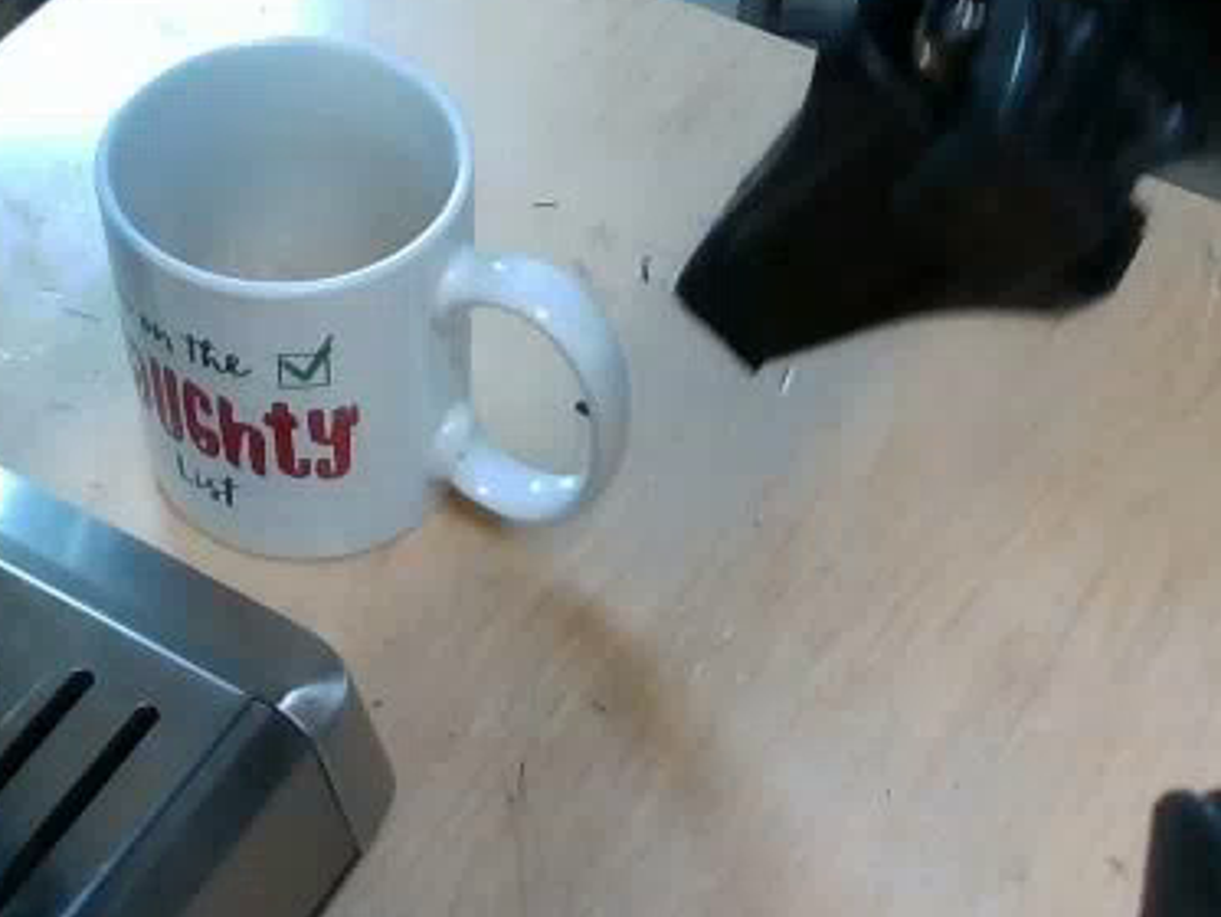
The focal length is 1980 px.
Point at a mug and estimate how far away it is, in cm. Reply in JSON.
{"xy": [253, 358], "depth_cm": 41.6}
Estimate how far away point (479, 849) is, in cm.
43.0
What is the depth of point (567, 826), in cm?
43.4
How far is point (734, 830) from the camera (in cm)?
43.5
